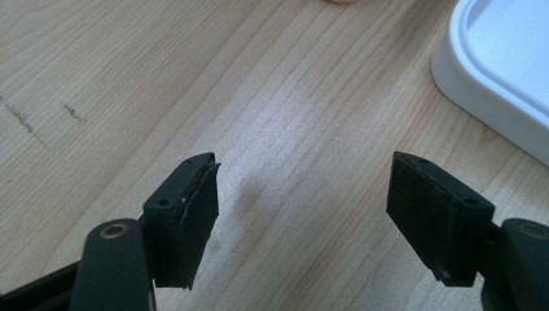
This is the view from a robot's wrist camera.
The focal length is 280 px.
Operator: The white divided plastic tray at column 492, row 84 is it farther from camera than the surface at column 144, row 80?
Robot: Nope
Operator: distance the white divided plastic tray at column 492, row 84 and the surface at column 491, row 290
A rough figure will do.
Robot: Somewhere around 0.08 meters.
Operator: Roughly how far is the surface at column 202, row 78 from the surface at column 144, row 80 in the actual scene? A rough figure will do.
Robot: It's about 0.03 meters.
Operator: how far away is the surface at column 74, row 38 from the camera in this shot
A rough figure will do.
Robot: Looks like 0.15 meters.
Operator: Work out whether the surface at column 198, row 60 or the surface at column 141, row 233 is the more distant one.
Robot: Farther: the surface at column 198, row 60
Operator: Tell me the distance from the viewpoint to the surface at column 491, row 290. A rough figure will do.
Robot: Close to 0.07 meters.
